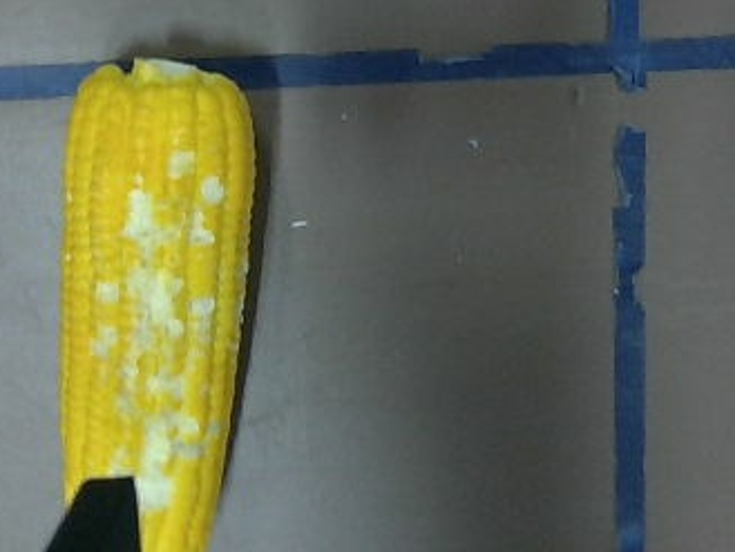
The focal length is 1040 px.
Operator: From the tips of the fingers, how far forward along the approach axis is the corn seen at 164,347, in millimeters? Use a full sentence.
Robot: The approach-axis offset between the TCP and the corn seen at 164,347 is 108 mm.
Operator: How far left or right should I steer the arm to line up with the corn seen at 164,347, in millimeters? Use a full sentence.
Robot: To be in line with the corn seen at 164,347, the fingertips should slide 66 mm to the left.
